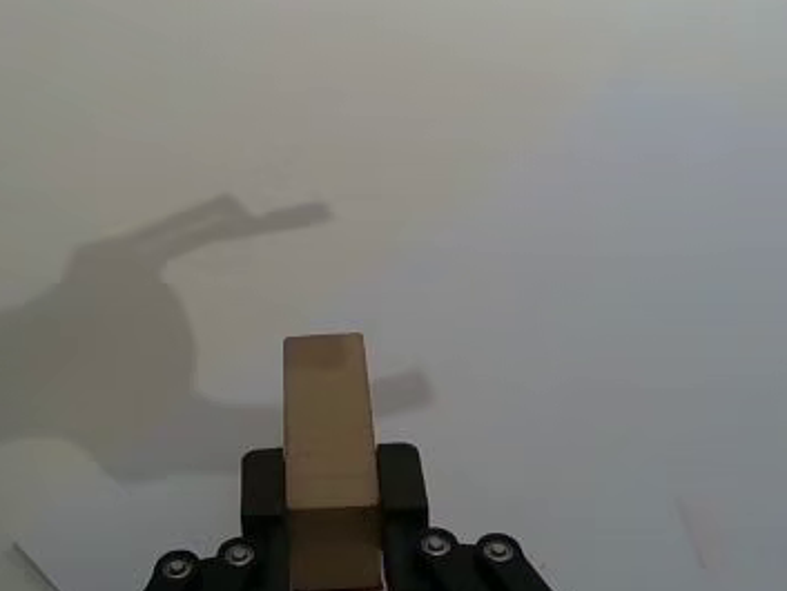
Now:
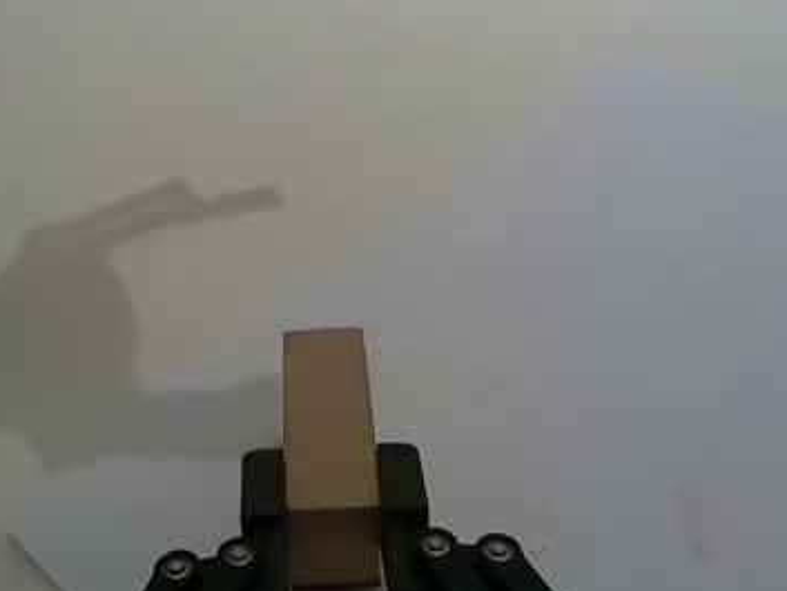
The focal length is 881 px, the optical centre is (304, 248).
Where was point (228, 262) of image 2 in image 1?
[280, 276]
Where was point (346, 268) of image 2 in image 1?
[399, 284]
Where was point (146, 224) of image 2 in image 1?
[195, 238]
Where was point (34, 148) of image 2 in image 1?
[79, 162]
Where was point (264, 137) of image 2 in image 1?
[308, 153]
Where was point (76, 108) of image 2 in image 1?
[119, 123]
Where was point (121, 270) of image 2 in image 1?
[173, 284]
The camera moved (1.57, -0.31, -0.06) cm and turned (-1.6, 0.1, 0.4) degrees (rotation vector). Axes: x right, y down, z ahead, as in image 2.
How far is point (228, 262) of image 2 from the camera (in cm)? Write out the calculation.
Match in image 1: (280, 276)
Lens distortion: small
Without the rotation = (280, 276) rotated by (1.6, -0.1, -0.4) degrees = (279, 252)
Parallax in x = 279 − 228 = 51 px
Pixels from centre = 279 − 304 = -25 px
Depth = (focal length × move right − pixels from centre × move ahead) ÷ parallax = (881 × 1.57 − (-25) × (-0.06)) ÷ 51 = (1383.17 − 1.5) ÷ 51 = 1381.67 ÷ 51 = 27.1 cm
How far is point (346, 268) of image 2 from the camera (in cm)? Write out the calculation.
Match in image 1: (399, 284)
Lens distortion: small
Without the rotation = (399, 284) rotated by (1.6, -0.1, -0.4) degrees = (398, 259)
Parallax in x = 398 − 346 = 52 px
Pixels from centre = 398 − 304 = 94 px
Depth = (focal length × move right − pixels from centre × move ahead) ÷ parallax = (881 × 1.57 − 94 × (-0.06)) ÷ 52 = (1383.17 − (-5.64)) ÷ 52 = 1388.81 ÷ 52 = 26.7 cm
